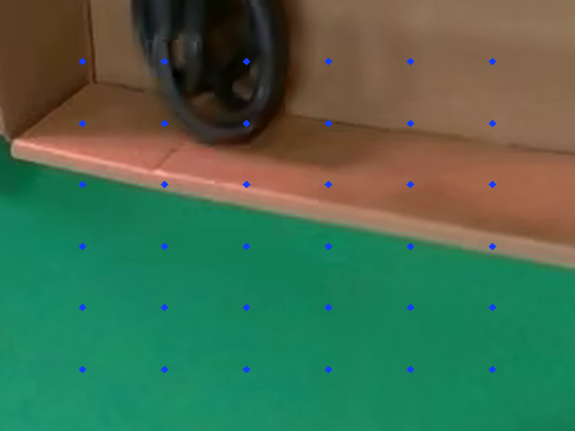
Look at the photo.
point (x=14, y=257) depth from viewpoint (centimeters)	36.3
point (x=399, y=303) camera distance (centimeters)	30.3
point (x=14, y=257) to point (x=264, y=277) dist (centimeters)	11.7
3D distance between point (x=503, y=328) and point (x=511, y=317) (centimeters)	0.5
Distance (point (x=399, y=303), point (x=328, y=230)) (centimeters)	3.4
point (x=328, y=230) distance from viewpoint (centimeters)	30.0
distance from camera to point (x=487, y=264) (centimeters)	28.5
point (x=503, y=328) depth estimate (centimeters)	29.3
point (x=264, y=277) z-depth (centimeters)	31.9
